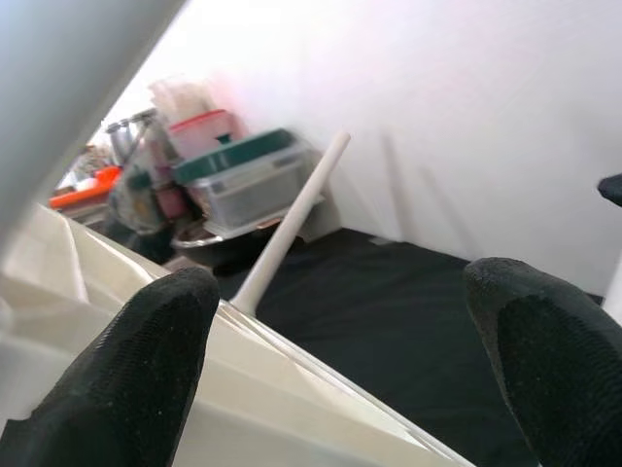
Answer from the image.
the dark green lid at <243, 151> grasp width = 0.058 metres.
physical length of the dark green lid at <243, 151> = 0.323 metres.
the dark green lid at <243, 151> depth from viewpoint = 0.991 metres.
